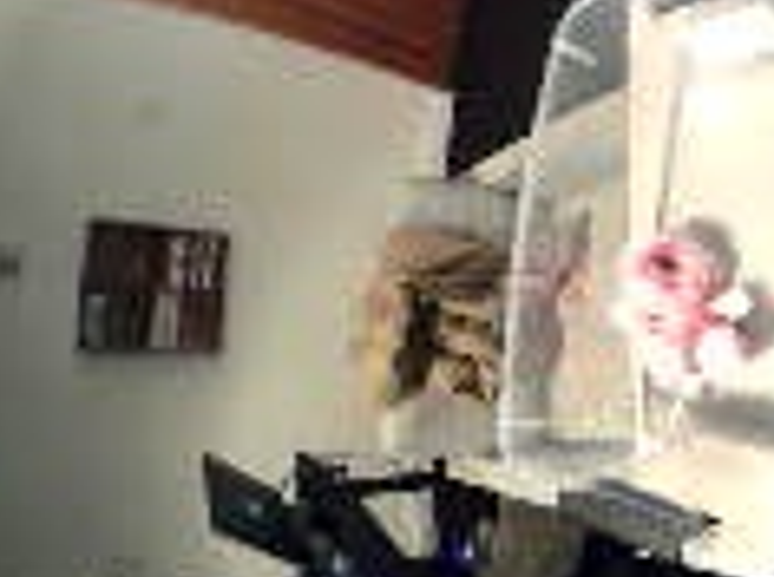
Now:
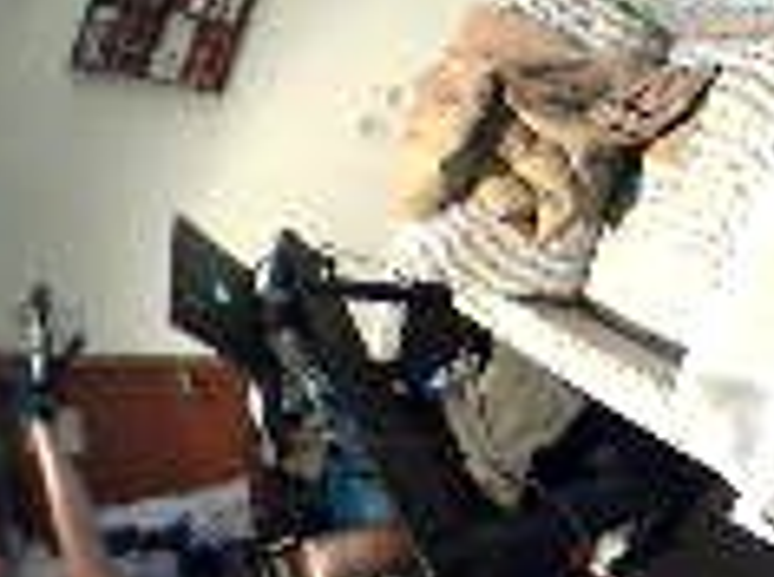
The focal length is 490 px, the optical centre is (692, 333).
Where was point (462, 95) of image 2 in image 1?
[394, 304]
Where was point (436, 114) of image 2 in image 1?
[379, 325]
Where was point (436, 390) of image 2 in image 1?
[466, 562]
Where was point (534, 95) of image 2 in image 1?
[448, 286]
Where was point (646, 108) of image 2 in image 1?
[541, 267]
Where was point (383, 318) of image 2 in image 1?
[414, 517]
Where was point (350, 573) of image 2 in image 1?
out of view
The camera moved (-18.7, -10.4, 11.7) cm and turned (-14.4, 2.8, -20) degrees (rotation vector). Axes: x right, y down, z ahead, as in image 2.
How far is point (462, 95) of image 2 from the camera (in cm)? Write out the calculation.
Match in image 1: (394, 304)
Lens distortion: too large to triangulate
Depth ≈ 67.9 cm
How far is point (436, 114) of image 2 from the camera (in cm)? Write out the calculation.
Match in image 1: (379, 325)
Lens distortion: too large to triangulate
Depth ≈ 69.4 cm
